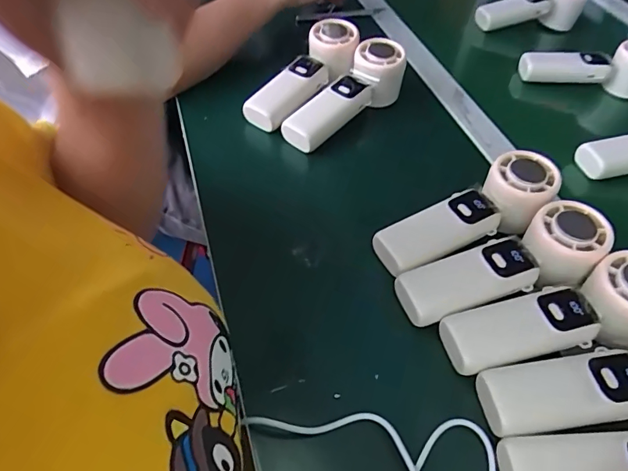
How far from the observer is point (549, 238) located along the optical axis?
0.336 metres

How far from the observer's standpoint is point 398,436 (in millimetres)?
277

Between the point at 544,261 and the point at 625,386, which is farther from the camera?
the point at 544,261

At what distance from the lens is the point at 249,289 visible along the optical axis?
1.143 ft

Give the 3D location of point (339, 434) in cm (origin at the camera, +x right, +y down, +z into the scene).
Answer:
(1.6, 13.0, 29.0)

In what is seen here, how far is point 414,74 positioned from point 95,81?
48.1 cm

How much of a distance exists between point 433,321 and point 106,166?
0.242 m

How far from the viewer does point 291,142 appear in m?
0.455

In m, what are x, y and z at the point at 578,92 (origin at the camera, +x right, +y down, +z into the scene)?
(0.359, -0.193, 0.604)

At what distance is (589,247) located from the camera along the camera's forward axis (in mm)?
332

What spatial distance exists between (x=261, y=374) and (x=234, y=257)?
103 mm

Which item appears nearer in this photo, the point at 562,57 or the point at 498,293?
the point at 498,293

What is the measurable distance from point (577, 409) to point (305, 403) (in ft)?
0.558

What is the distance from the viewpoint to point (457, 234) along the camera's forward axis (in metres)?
0.360

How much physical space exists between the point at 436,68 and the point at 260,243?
364 millimetres

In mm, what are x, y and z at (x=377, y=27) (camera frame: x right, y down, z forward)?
(96, -314, 673)

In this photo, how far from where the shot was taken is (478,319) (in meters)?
0.321

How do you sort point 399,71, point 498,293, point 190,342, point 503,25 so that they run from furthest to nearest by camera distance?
1. point 503,25
2. point 399,71
3. point 498,293
4. point 190,342

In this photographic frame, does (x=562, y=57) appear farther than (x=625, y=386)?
Yes

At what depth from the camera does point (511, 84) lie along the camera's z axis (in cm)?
60.6

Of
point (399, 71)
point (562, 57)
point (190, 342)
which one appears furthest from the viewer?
point (562, 57)

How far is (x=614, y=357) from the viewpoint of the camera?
0.966ft

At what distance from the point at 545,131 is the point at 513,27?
0.581 ft
